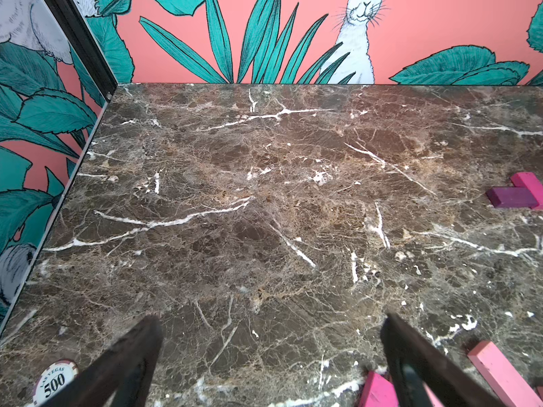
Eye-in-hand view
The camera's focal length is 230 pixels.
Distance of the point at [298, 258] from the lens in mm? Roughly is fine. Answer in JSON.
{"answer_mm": 316}
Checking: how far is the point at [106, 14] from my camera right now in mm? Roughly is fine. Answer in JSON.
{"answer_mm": 411}
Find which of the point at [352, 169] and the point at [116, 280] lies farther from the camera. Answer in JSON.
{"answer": "point at [352, 169]"}
